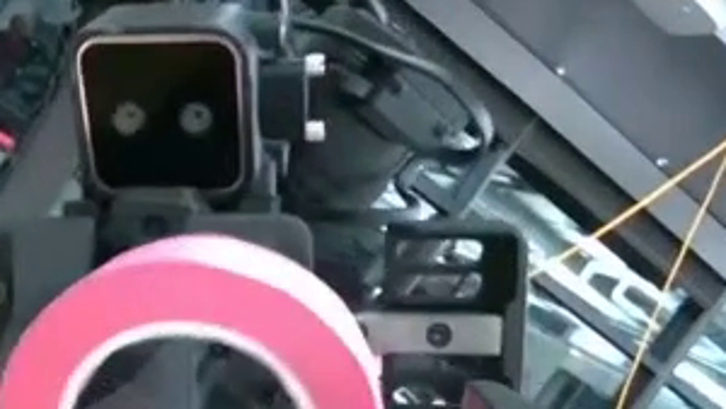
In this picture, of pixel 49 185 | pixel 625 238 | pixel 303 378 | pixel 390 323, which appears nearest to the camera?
pixel 303 378

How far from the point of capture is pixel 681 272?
2.887m

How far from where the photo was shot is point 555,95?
8.391 ft

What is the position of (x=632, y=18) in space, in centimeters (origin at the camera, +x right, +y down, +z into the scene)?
(82.0, -56.9, 264.3)

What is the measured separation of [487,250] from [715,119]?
110.74 inches

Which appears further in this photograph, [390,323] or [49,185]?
[49,185]

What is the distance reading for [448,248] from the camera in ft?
0.672

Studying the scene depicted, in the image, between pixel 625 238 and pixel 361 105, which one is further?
pixel 625 238

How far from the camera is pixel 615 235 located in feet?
9.059

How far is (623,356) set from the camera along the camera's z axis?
294.5 centimetres

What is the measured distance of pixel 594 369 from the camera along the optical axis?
115.21 inches

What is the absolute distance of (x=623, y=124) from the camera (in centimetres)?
267.5

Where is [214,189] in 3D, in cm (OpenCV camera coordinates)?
(-4.2, -0.4, 21.9)

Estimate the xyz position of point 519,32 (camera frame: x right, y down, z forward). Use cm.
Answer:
(45.7, -51.2, 252.3)

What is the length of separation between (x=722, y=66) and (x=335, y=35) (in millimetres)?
2763

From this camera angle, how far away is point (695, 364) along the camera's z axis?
308.5 centimetres

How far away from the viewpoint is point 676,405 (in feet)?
10.277

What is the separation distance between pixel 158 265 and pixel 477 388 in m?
0.049

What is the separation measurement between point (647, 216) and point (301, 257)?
274.0cm

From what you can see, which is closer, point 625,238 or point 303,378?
point 303,378

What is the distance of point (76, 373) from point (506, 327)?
0.120 metres

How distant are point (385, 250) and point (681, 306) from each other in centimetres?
297.7

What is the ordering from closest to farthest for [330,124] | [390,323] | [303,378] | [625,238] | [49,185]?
[303,378] < [390,323] < [330,124] < [49,185] < [625,238]
